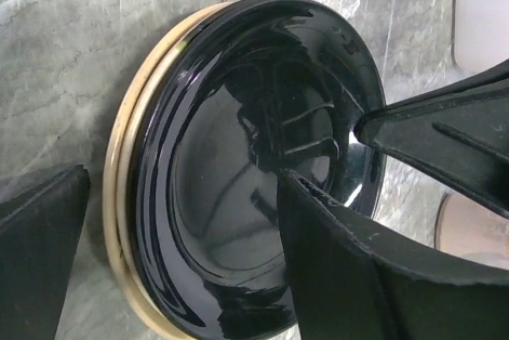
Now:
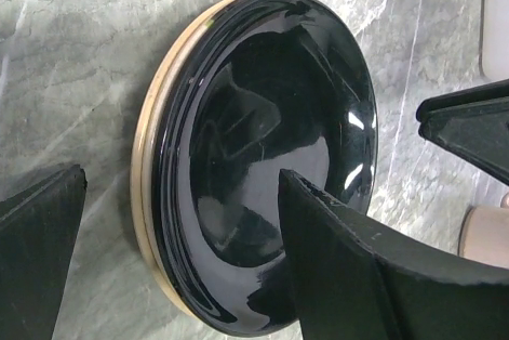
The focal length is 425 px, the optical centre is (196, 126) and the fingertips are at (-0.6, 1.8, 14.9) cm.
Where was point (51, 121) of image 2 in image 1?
[13, 154]
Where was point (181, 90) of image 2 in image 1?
[159, 109]
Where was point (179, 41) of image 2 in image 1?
[152, 58]
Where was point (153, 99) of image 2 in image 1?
[127, 119]
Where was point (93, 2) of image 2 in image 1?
[53, 24]
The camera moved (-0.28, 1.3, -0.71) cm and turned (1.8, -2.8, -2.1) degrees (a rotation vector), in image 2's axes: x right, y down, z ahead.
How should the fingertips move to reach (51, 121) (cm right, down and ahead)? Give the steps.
In image 1: (13, 154)
Lens distortion: small
Corrected for the turn = (13, 154) rotated by (-1.8, 2.8, 2.1) degrees = (36, 161)
Disparity in y = 161 − 121 = 40 px
Pixels from centre = 161 − 126 = 35 px
Depth = (focal length × move down − pixels from centre × move ahead) ÷ disparity = (425 × 1.3 − 35 × (-0.71)) ÷ 40 = (552.5 − (-24.85)) ÷ 40 = 577.35 ÷ 40 = 14.4 cm
Right of the camera = (x − centre x) × depth ÷ focal length = (51 − 196) × 14.4 ÷ 425 = -4.9 cm
Down from the camera = (y − centre y) × depth ÷ focal length = (121 − 126) × 14.4 ÷ 425 = -0.2 cm
From the fingertips = (right, down, depth) − fingertips = (-4.9, -0.2, 14.4) − (-0.6, 1.8, 14.9) = (-4.3, -2.0, -0.5) cm
If I closed now, would that point be between the fingertips? maybe
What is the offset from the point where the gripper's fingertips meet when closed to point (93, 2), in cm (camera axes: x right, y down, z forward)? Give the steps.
In image 1: (53, 24)
Lens distortion: small
Corrected for the turn = (53, 24) rotated by (-1.8, 2.8, 2.1) degrees = (80, 35)
Disparity in y = 35 − 2 = 33 px
Pixels from centre = 35 − 126 = -91 px
Depth = (focal length × move down − pixels from centre × move ahead) ÷ disparity = (425 × 1.3 − (-91) × (-0.71)) ÷ 33 = (552.5 − 64.61) ÷ 33 = 487.89 ÷ 33 = 14.8 cm
Right of the camera = (x − centre x) × depth ÷ focal length = (93 − 196) × 14.8 ÷ 425 = -3.6 cm
Down from the camera = (y − centre y) × depth ÷ focal length = (2 − 126) × 14.8 ÷ 425 = -4.3 cm
From the fingertips = (right, down, depth) − fingertips = (-3.6, -4.3, 14.8) − (-0.6, 1.8, 14.9) = (-3.0, -6.1, -0.1) cm
If I closed now, would that point be between the fingertips? no
